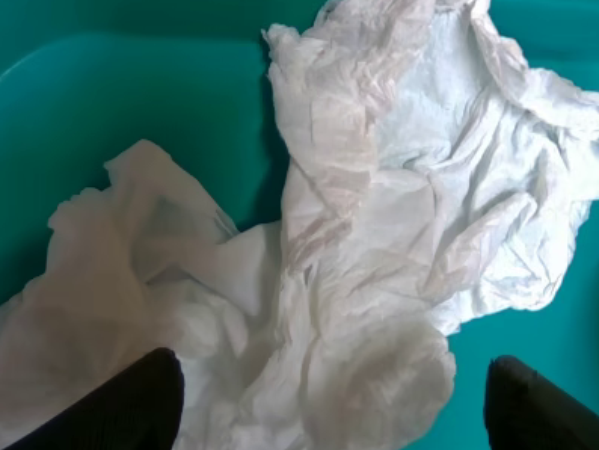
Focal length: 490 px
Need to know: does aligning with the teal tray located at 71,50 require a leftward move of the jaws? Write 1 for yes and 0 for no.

1

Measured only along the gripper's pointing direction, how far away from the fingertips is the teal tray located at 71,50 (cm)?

5

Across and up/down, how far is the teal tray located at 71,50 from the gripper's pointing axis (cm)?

6 left, 5 up

